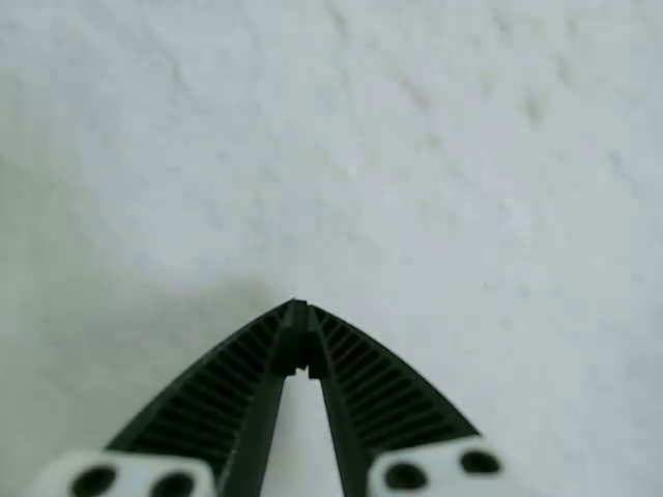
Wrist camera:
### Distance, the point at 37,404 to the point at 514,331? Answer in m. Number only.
0.142

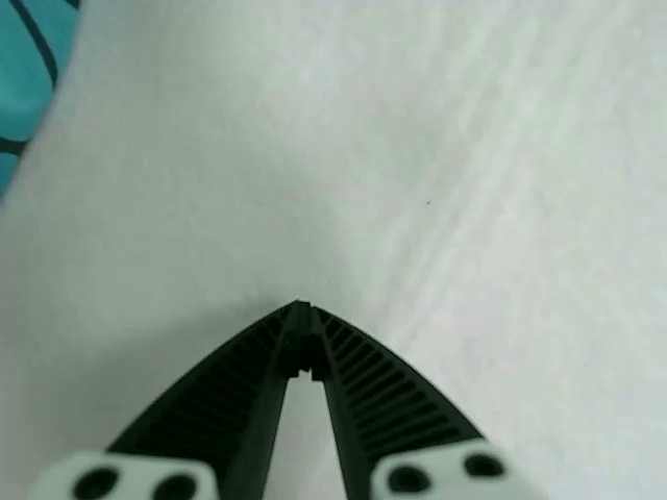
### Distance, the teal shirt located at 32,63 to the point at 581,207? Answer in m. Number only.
0.148

